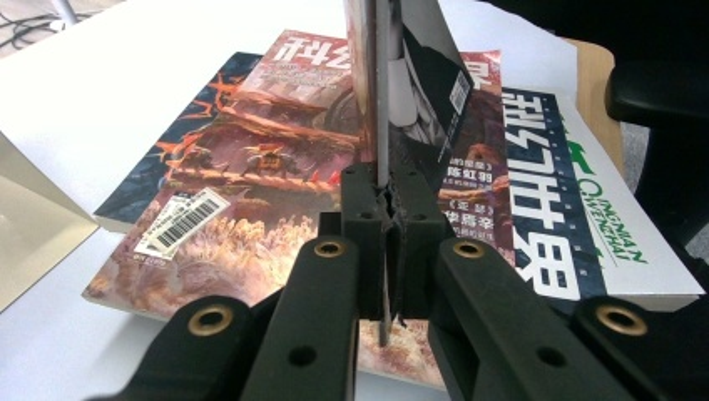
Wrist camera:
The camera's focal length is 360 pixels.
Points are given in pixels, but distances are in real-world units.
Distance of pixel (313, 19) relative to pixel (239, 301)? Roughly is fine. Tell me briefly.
Estimated: 16 inches.
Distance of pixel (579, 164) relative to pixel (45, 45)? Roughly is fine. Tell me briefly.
Estimated: 19 inches.
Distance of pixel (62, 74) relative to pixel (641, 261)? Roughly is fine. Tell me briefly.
Estimated: 18 inches.
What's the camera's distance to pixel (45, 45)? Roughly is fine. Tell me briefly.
14 inches.
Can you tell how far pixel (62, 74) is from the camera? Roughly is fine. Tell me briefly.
Maybe 13 inches.
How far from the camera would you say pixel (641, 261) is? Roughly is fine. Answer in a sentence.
Its depth is about 7 inches.
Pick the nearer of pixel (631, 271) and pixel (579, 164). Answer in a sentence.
Pixel (631, 271) is closer to the camera.
